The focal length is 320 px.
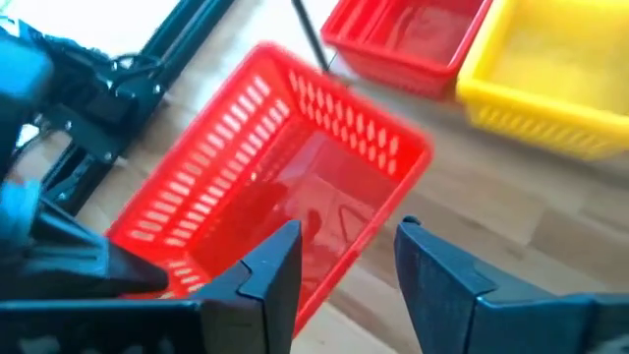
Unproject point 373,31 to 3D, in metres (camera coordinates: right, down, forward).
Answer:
(0.057, -0.155, 0.336)

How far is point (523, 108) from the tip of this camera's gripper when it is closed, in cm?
16.1

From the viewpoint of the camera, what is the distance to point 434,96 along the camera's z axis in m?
0.31

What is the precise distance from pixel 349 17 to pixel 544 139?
0.664 feet

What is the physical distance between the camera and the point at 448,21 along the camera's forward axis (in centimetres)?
34.4

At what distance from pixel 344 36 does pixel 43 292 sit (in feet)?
0.95

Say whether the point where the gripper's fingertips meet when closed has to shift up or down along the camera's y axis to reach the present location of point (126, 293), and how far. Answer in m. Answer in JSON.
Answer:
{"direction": "down", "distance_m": 0.041}

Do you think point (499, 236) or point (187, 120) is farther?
point (187, 120)

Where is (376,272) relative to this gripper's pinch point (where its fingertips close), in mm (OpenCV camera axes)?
(41, 67, 183)

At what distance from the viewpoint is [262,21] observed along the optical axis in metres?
0.45

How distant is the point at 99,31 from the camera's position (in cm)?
56.1

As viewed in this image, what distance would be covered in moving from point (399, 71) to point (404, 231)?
0.22m

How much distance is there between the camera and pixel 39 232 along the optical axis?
0.467 feet

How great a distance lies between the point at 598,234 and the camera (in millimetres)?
254

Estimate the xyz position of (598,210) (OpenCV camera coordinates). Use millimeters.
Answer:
(228, 26, 260)

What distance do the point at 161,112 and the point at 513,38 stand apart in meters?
0.43

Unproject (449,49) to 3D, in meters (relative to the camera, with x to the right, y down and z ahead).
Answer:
(0.134, -0.134, 0.330)

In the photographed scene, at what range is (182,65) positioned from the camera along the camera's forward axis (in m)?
0.47

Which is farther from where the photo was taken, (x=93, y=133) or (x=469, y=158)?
(x=93, y=133)

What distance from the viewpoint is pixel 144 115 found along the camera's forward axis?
438 mm

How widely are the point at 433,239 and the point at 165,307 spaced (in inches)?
2.87

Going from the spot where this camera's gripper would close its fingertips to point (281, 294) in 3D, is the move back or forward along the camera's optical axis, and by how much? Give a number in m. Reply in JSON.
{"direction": "back", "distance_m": 0.038}

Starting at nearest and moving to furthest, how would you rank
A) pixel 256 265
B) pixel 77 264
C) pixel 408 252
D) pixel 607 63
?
1. pixel 256 265
2. pixel 408 252
3. pixel 77 264
4. pixel 607 63

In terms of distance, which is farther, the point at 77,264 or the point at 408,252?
the point at 77,264

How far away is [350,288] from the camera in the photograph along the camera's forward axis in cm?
29.4

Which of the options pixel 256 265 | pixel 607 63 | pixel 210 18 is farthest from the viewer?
pixel 210 18

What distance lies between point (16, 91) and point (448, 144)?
33.5 cm
